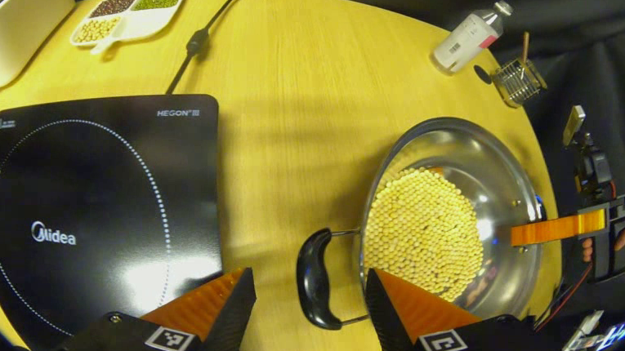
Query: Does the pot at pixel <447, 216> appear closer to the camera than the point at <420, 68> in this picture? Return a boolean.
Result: true
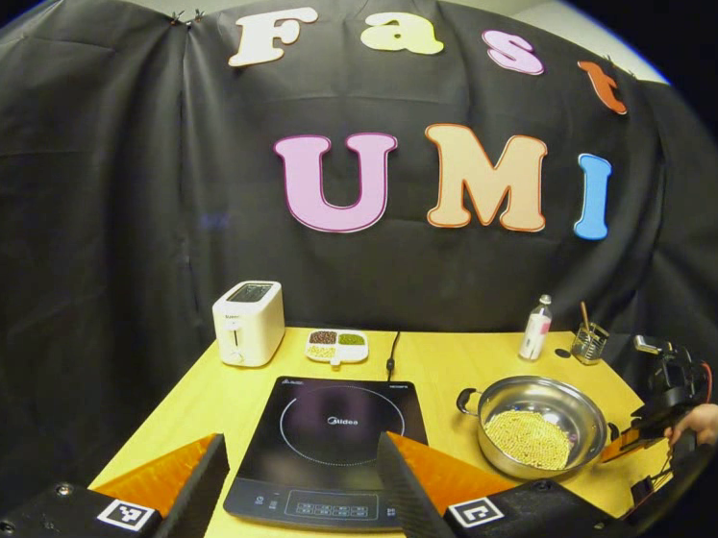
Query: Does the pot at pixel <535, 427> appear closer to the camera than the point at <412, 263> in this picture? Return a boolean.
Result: true
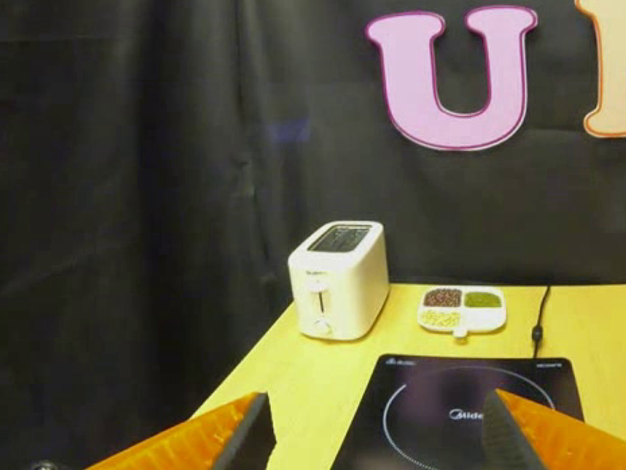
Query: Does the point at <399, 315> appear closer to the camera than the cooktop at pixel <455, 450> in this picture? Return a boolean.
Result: false
